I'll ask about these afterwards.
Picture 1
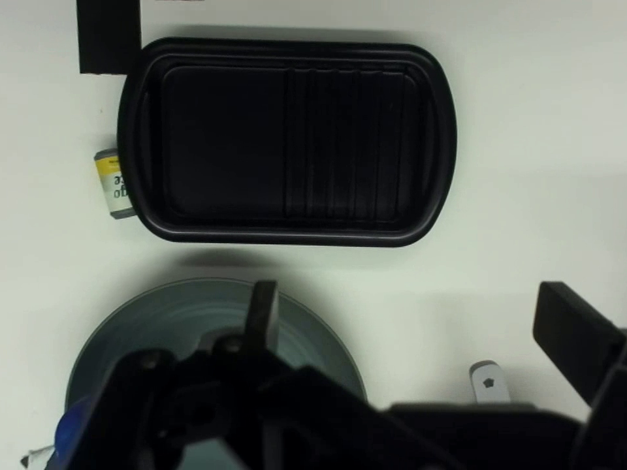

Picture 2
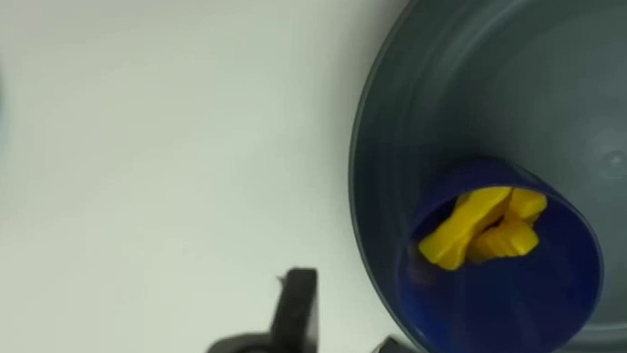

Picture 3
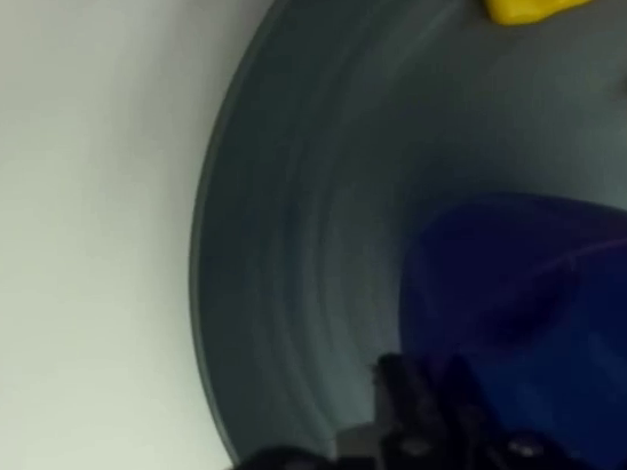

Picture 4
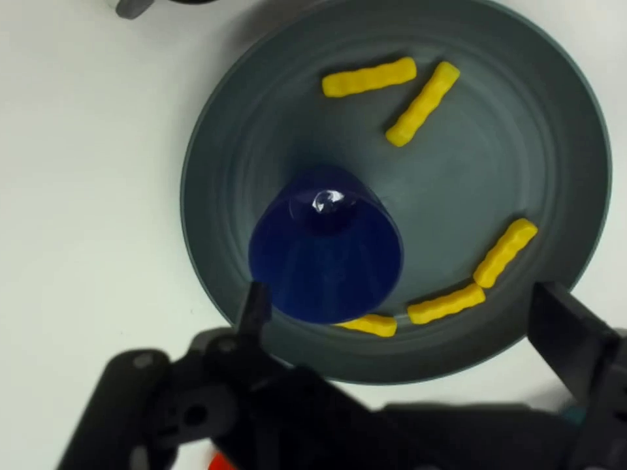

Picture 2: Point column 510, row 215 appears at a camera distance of 28.3 cm.
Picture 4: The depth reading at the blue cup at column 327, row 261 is 28.1 cm.
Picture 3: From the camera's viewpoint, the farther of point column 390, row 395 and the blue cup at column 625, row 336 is the blue cup at column 625, row 336.
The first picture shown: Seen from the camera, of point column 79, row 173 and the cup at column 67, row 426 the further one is point column 79, row 173.
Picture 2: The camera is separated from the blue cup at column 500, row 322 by 27.0 cm.
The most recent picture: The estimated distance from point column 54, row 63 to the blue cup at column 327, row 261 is 19.9 cm.
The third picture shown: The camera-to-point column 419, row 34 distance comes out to 21.4 cm.
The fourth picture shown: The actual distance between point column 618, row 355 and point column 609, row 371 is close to 1.8 cm.
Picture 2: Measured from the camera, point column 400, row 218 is 31.3 cm away.
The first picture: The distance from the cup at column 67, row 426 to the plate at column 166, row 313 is 10.7 cm.
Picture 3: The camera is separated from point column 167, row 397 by 25.8 cm.
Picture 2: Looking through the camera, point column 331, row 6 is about 30.6 cm away.
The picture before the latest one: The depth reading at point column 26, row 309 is 24.8 cm.
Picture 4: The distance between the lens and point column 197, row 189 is 28.2 cm.
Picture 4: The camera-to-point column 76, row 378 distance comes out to 38.9 cm.
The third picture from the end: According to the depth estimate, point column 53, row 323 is 37.2 cm from the camera.
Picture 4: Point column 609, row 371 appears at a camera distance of 9.9 cm.
